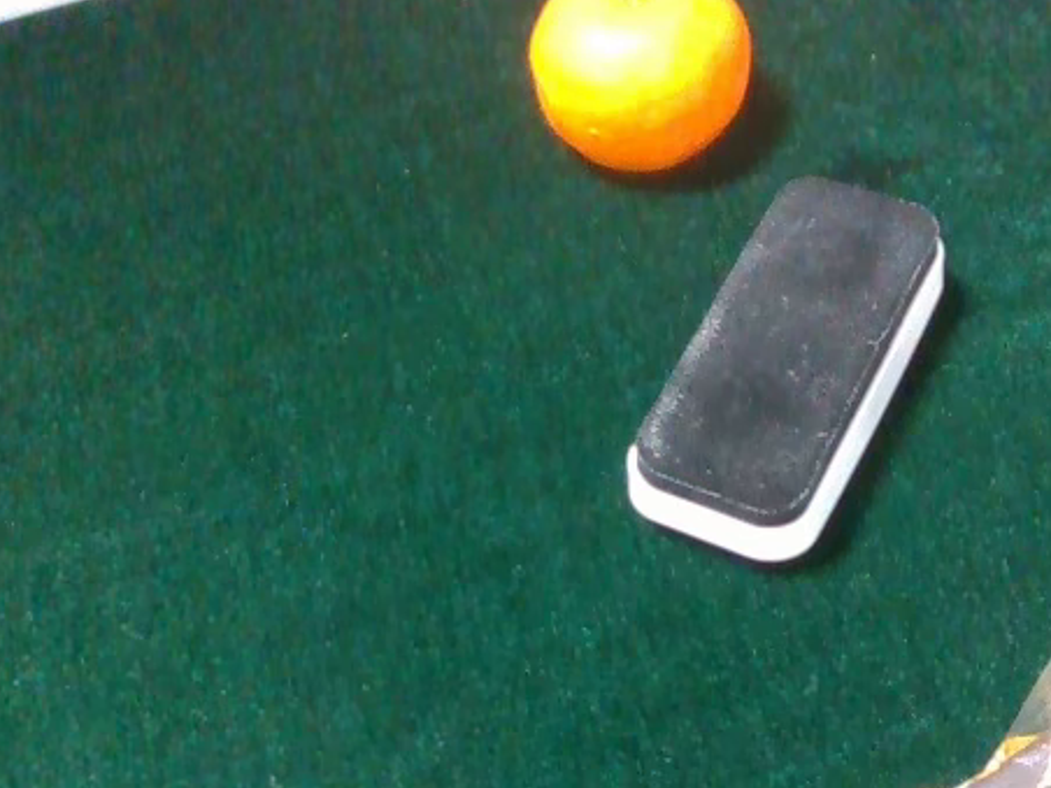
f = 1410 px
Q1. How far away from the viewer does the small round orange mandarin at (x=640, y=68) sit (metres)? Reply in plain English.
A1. The z-distance from the camera to the small round orange mandarin at (x=640, y=68) is 0.467 metres.

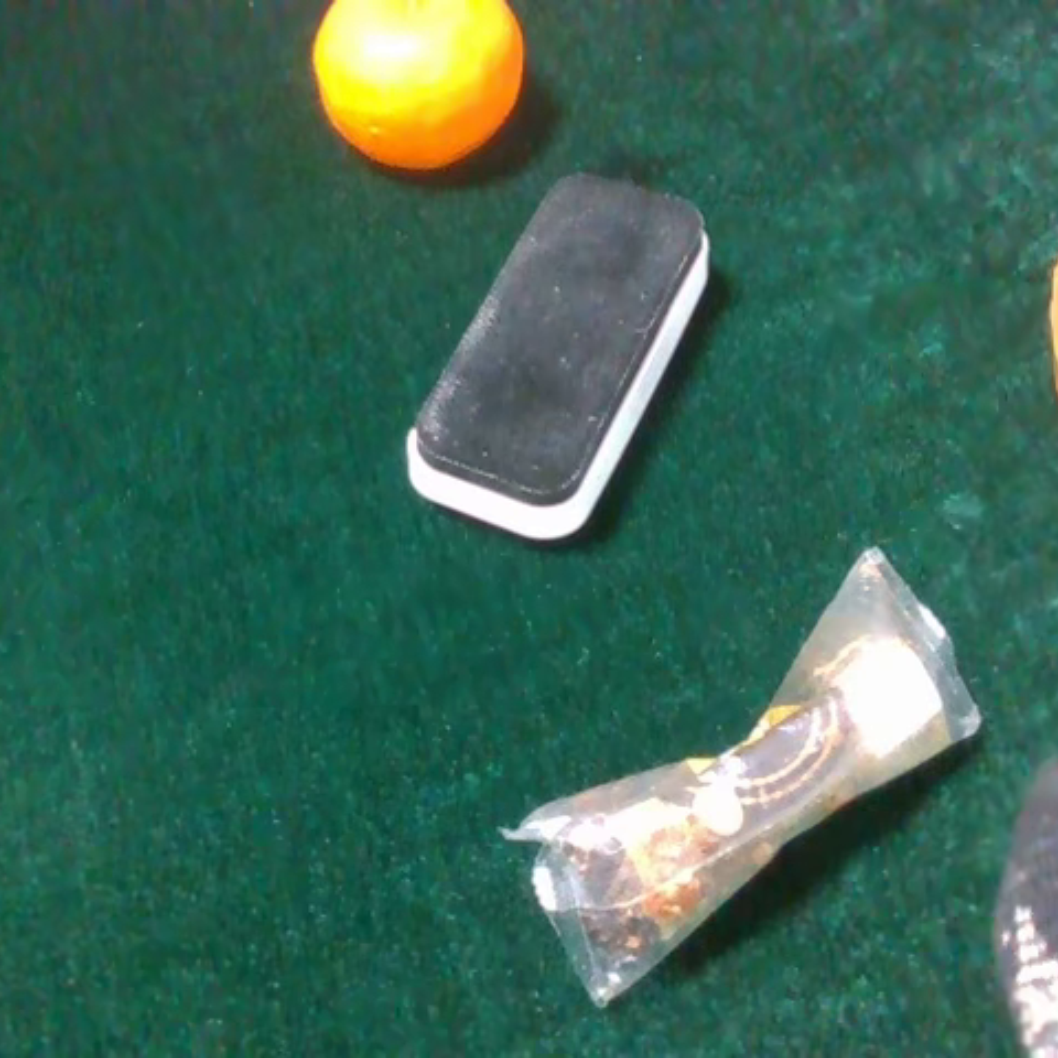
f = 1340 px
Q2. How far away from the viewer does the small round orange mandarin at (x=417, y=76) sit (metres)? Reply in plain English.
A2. The z-distance from the camera to the small round orange mandarin at (x=417, y=76) is 0.467 metres.

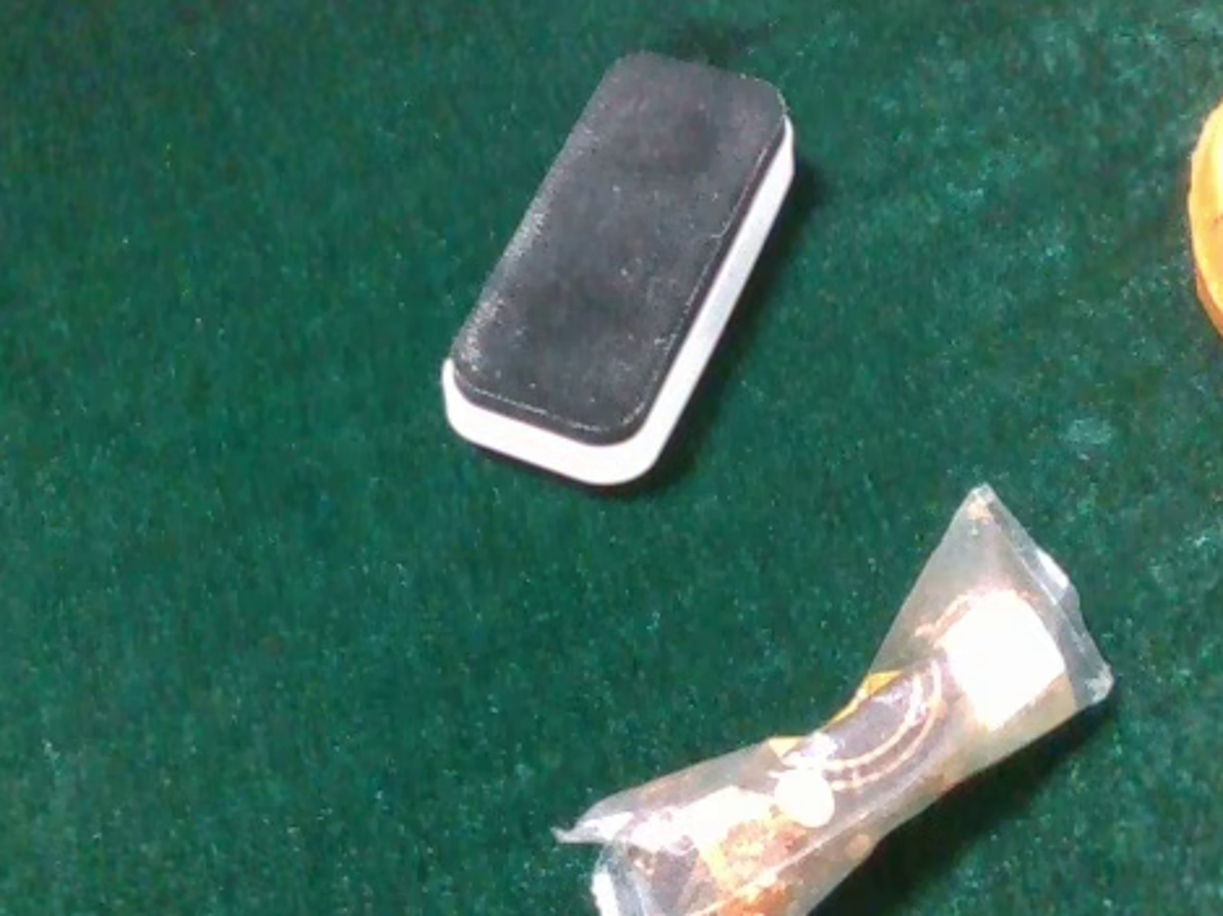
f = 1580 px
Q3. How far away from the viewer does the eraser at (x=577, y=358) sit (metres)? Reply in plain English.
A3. The z-distance from the camera to the eraser at (x=577, y=358) is 0.404 metres.

